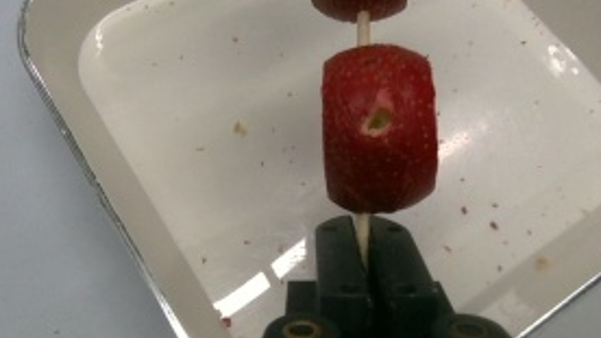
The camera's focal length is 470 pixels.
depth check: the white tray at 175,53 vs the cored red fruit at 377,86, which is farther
The farther one is the white tray.
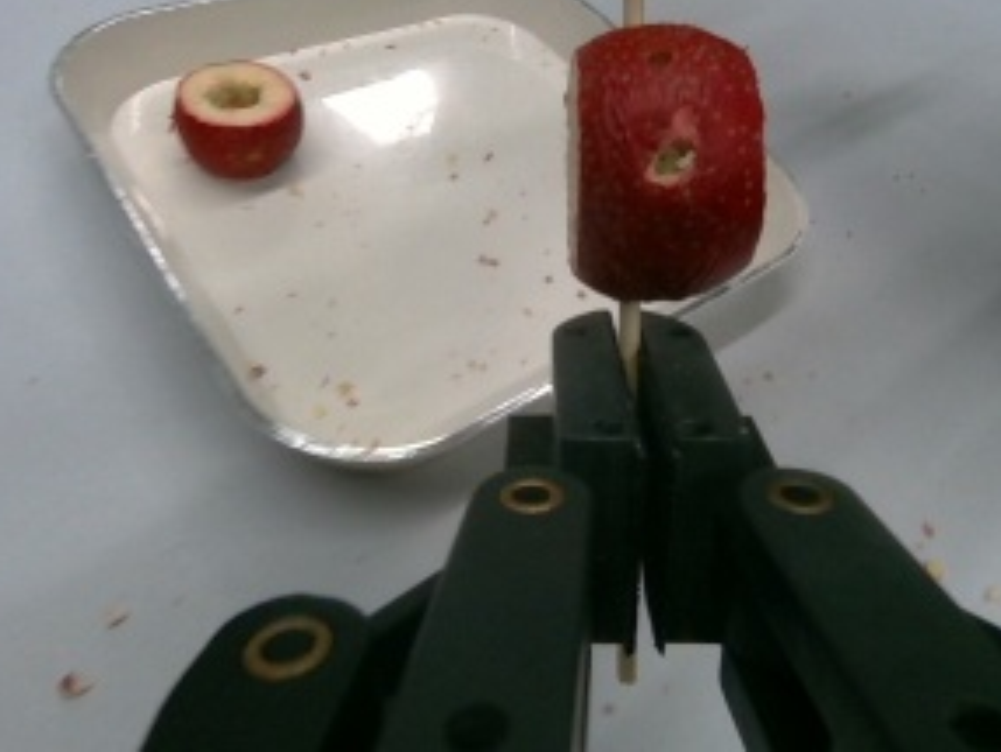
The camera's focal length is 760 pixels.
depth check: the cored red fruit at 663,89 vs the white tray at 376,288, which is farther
The farther one is the white tray.
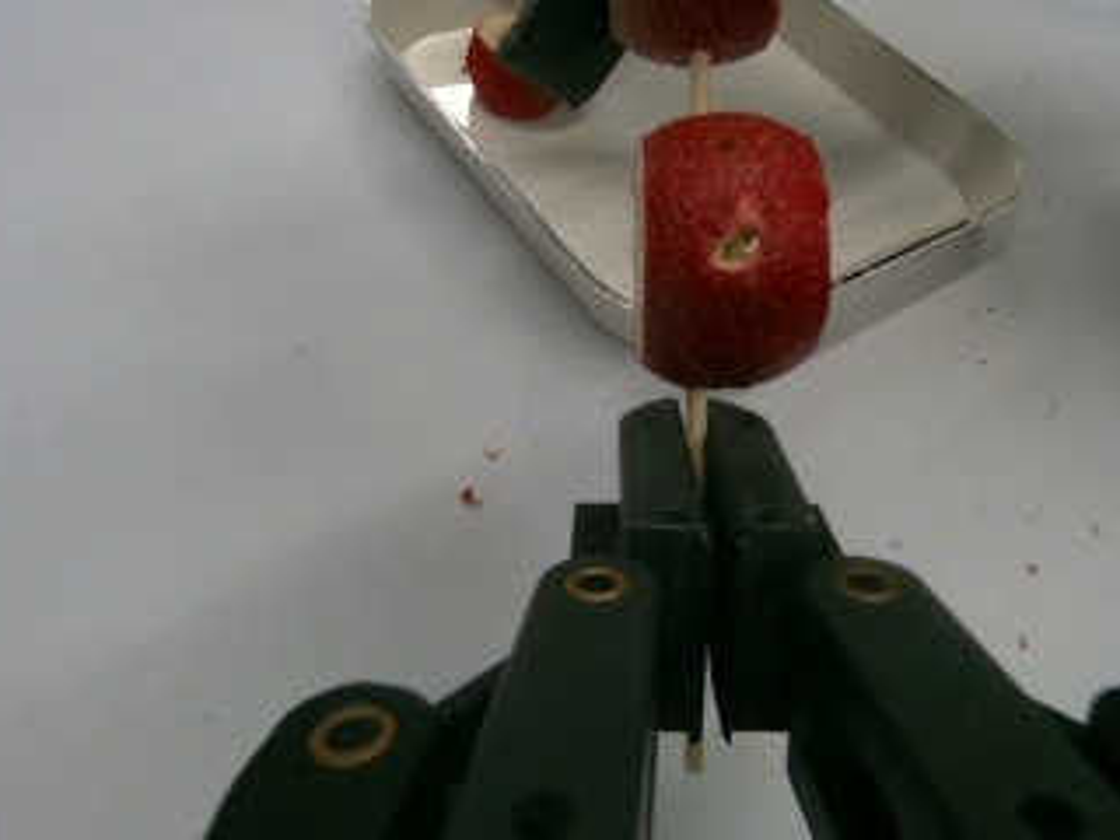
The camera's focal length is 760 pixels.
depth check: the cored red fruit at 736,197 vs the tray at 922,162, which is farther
The farther one is the tray.
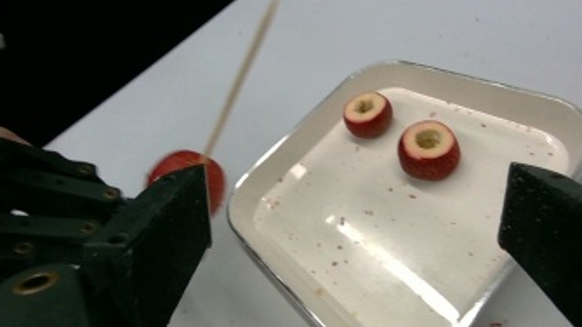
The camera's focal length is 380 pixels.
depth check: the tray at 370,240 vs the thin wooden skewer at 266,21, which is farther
The farther one is the thin wooden skewer.
